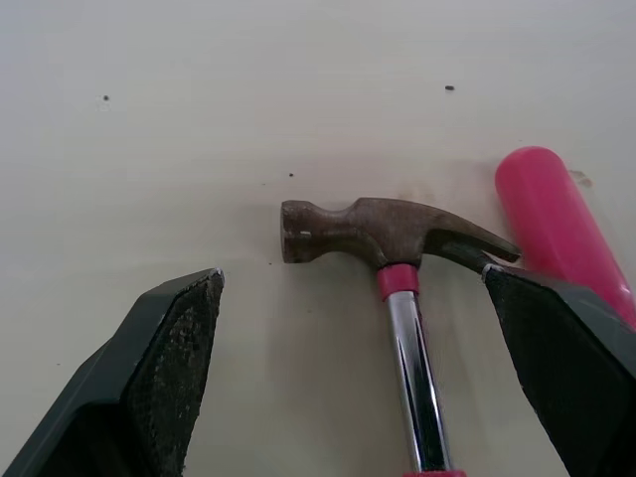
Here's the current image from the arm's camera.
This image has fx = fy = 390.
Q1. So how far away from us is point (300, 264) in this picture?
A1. Approx. 122 millimeters

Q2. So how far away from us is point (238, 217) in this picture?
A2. Approx. 126 millimeters

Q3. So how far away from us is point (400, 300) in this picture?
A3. Approx. 109 millimeters

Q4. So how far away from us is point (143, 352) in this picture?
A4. Approx. 61 millimeters

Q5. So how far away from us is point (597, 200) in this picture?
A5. Approx. 142 millimeters

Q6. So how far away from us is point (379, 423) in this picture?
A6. Approx. 102 millimeters

